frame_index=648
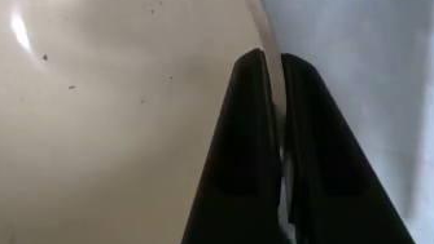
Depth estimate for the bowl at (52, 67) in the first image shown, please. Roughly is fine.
Approx. 7 inches.
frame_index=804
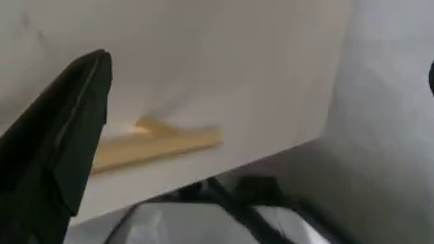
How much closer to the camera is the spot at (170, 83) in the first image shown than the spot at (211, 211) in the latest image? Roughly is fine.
17 inches.
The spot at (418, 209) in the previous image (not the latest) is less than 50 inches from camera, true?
Yes.
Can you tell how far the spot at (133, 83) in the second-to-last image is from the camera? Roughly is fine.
Approx. 7 inches.
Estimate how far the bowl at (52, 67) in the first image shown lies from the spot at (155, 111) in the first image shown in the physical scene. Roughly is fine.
Approx. 2 inches.
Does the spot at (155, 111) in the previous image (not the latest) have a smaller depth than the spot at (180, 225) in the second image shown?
Yes.
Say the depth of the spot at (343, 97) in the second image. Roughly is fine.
Approx. 30 inches.
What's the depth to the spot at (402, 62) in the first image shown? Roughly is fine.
Approx. 26 inches.
